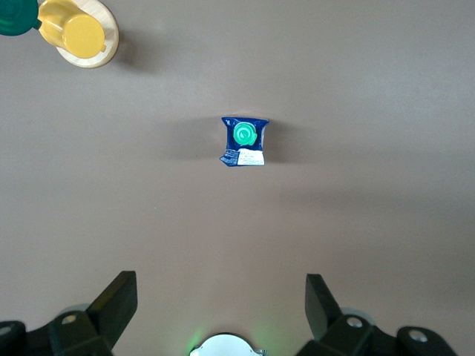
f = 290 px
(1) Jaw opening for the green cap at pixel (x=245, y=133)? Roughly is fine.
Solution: It's about 3 cm across.
